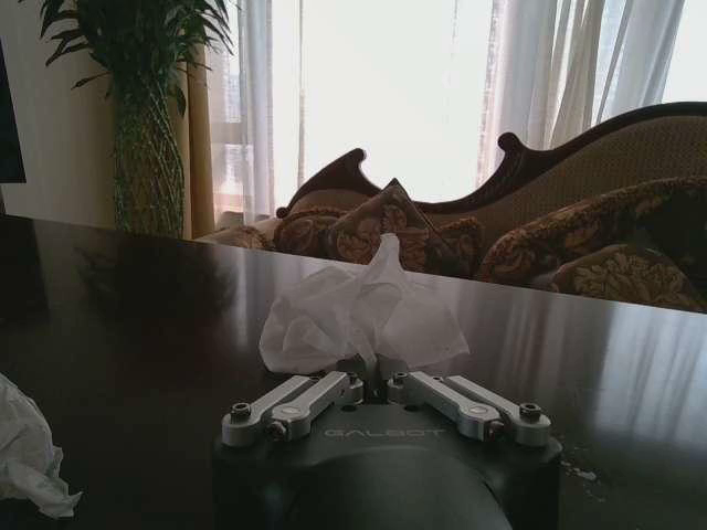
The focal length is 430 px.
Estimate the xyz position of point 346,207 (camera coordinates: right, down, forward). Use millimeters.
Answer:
(-9, -235, 1661)

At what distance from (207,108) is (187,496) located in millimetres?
2624

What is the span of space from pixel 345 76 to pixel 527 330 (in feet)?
7.054

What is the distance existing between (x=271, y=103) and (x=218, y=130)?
415 millimetres

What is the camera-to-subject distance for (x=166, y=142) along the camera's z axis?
6.194 feet

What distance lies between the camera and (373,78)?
7.017 ft

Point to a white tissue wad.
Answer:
(359,318)

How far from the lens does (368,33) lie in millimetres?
2093

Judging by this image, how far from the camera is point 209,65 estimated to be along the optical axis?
8.008 ft

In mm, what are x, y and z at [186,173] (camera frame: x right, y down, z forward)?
(-931, -541, 2461)

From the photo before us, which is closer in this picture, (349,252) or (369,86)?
(349,252)

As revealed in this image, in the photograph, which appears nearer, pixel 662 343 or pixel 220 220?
pixel 662 343

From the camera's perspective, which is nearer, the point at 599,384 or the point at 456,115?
the point at 599,384

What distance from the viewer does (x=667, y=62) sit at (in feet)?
5.679

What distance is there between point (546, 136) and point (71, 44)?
2093mm

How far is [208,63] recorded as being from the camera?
96.00 inches

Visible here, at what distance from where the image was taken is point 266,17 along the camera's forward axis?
2.250 metres

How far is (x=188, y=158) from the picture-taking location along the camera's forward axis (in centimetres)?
247.2
